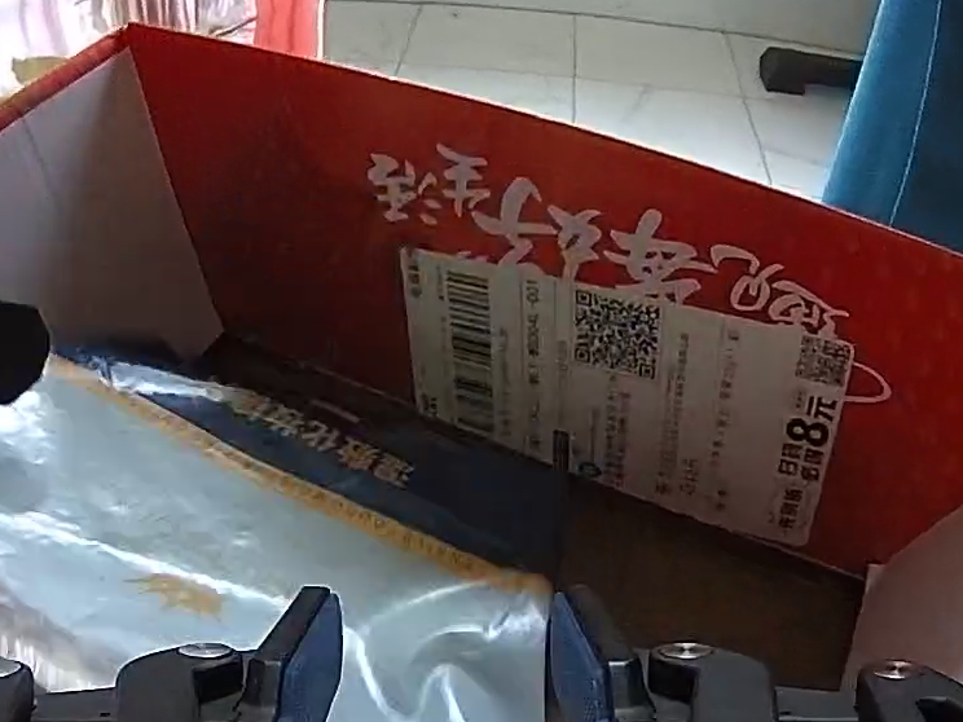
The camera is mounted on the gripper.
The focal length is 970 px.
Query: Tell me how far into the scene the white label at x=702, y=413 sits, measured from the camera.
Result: Estimated at 26.2 cm.
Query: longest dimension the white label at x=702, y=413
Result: close to 12.9 cm
